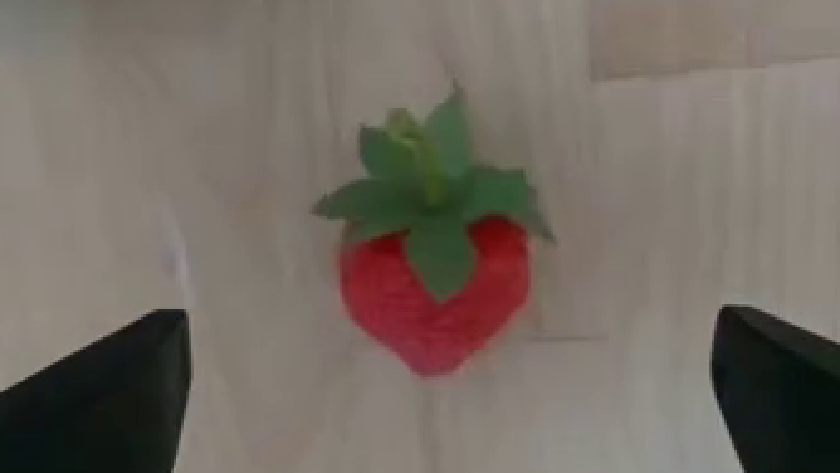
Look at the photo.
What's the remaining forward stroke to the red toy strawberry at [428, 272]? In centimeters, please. 1.1
